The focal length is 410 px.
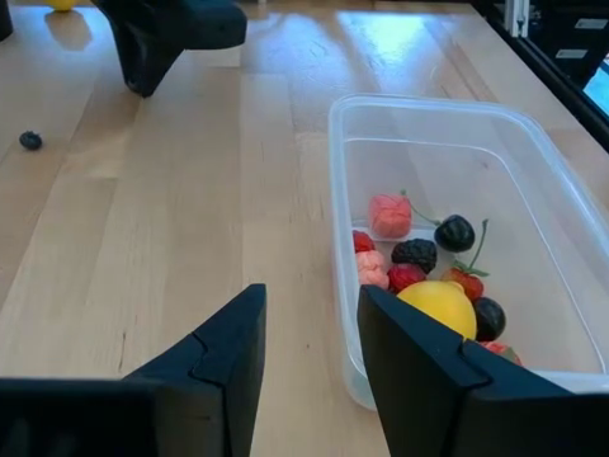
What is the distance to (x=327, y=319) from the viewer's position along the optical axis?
25.7 centimetres

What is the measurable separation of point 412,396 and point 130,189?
28.6 cm

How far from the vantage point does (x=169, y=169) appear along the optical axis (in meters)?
0.328

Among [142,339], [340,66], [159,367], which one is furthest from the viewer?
[340,66]

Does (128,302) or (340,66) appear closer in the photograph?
(128,302)

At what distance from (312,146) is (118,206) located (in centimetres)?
17.2

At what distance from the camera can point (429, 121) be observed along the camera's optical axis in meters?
0.266

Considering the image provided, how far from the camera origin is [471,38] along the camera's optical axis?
535mm

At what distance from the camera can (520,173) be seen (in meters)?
0.291

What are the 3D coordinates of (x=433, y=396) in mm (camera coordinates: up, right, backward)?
(-27, 20, -67)

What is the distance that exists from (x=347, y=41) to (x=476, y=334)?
39.1cm

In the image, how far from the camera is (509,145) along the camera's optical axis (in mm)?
281

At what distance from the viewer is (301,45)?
49.2 centimetres

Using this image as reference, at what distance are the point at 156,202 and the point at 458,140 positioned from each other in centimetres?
21.8

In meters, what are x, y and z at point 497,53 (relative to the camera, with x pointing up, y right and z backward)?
(0.210, 0.231, -0.514)

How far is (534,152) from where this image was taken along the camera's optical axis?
0.910ft

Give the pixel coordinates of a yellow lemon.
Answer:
(435,307)

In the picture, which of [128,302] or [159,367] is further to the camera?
[128,302]
